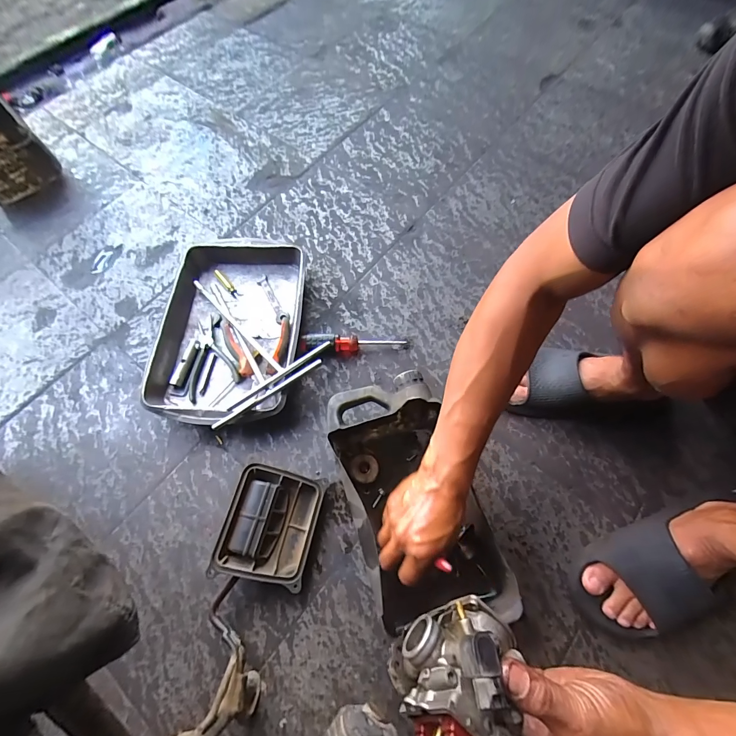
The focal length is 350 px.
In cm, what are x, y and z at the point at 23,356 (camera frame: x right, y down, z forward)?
(-63.8, -2.1, 65.0)

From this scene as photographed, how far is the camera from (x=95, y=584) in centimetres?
25.7

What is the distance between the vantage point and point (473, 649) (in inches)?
9.33

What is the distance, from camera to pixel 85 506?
21.58 inches

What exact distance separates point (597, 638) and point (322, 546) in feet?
1.261

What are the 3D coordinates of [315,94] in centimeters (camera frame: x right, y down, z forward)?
(-12.7, -66.8, 85.7)

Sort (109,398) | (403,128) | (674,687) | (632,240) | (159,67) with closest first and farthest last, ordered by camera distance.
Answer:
(632,240) → (674,687) → (109,398) → (403,128) → (159,67)

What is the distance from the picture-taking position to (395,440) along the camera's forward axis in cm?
56.1

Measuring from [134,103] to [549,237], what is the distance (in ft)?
3.638

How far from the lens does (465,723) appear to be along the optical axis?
0.736 feet

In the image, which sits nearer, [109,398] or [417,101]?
[109,398]

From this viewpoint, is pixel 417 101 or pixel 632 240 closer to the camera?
pixel 632 240

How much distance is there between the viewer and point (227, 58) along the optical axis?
36.73 inches

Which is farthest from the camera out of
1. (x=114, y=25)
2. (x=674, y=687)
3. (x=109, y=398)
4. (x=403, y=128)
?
(x=114, y=25)

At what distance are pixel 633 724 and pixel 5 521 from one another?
1.449 ft

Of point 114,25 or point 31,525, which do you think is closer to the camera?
point 31,525

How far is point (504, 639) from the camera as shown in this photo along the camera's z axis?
10.90 inches

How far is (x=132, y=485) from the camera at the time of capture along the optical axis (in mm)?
560

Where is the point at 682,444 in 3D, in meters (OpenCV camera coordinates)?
(0.489, 0.119, 0.545)

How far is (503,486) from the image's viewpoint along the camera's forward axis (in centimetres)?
53.8

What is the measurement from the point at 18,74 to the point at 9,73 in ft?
0.069

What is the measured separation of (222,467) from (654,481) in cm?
66.6

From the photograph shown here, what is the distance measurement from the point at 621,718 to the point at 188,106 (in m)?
1.260
